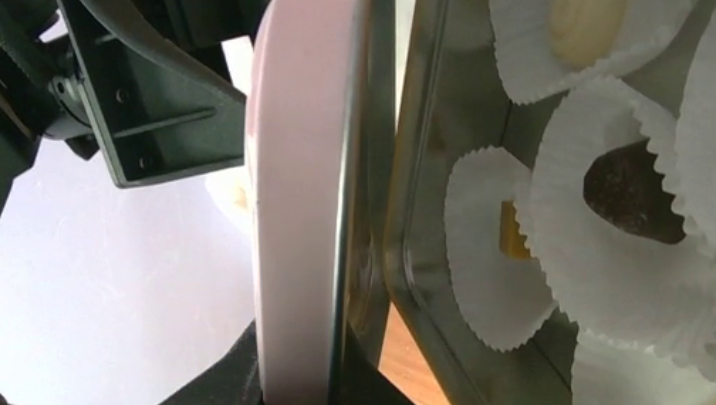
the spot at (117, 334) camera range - 84.3 cm
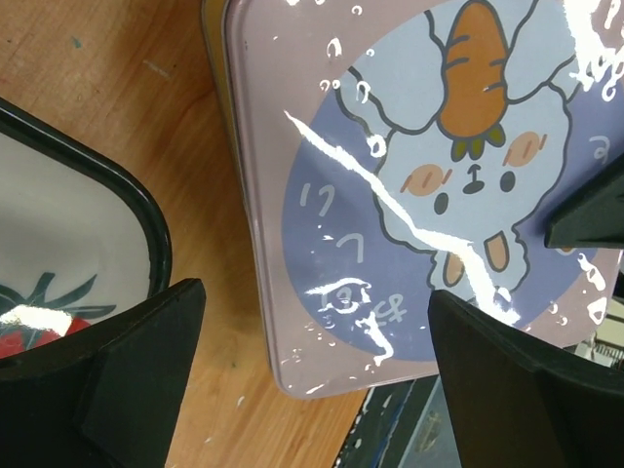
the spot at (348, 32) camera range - 12.9 cm
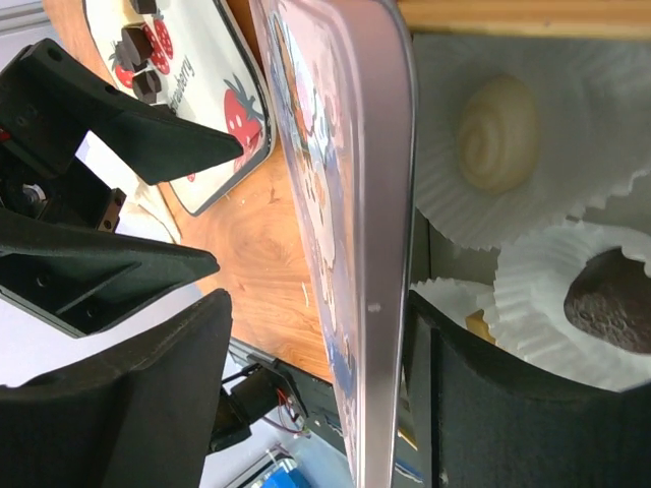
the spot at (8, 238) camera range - 18.1 cm
